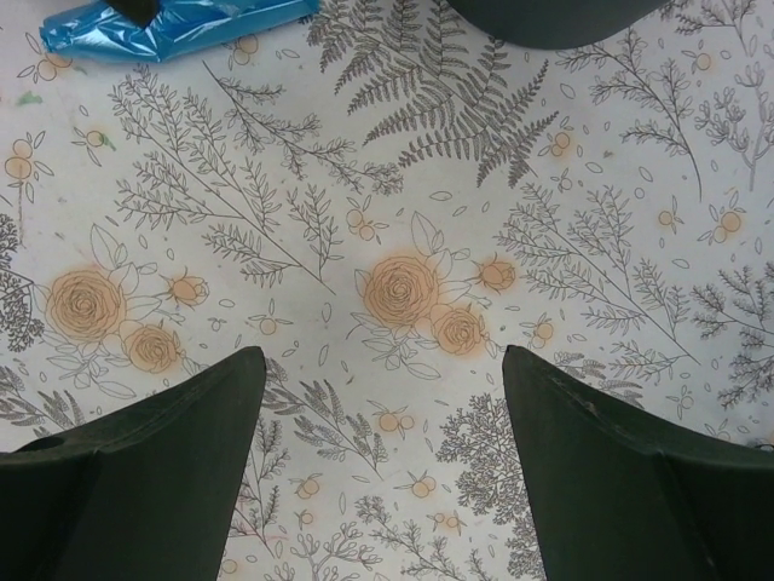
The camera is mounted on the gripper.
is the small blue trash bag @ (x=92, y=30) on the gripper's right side No
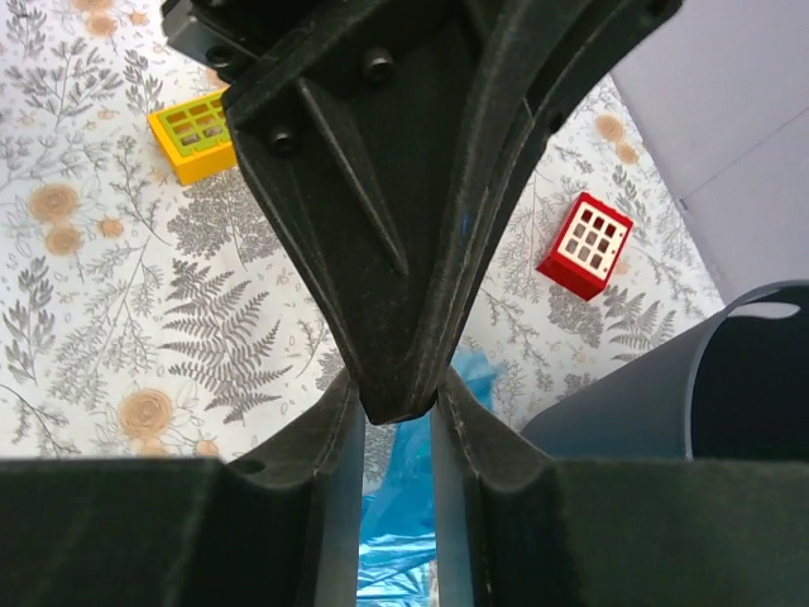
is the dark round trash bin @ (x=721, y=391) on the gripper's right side Yes
